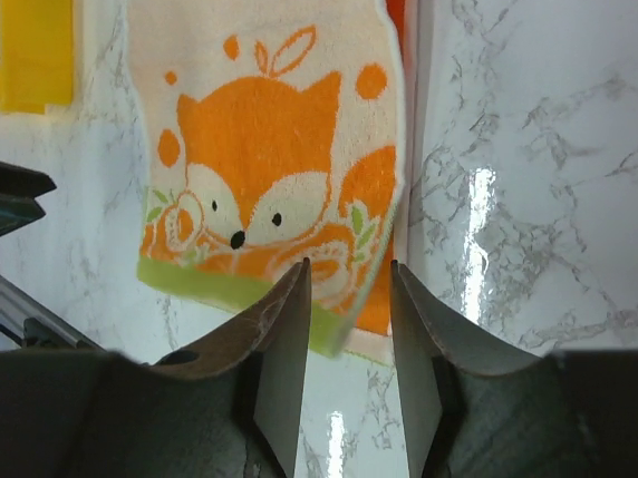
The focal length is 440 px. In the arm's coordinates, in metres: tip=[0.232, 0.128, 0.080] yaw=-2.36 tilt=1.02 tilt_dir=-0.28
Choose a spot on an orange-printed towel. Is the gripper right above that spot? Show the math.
Orange-printed towel: at (266, 60)
Going straight down, the gripper lands at: (442, 252)
Error right in the picture ~ -0.113 m
Error up in the picture ~ 0.109 m
Picture right, in the arm's axes = (cos(yaw), sin(yaw)) = (cos(-2.36), sin(-2.36)) = (-0.710, -0.704)
Picture up, in the arm's axes = (-sin(yaw), cos(yaw)) = (0.704, -0.710)
Move = error right * picture right + error up * picture up = -0.113 * (-0.710, -0.704) + 0.109 * (0.704, -0.710) = (0.157, 0.002) m
Target = tip + move = (0.232, 0.128) + (0.157, 0.002) = (0.389, 0.130) m
Distance to move = sqrt(0.157**2 + 0.002**2) = 0.157 m
Lined up (within 0.02 m)? 0.157 >= 0.02, so no
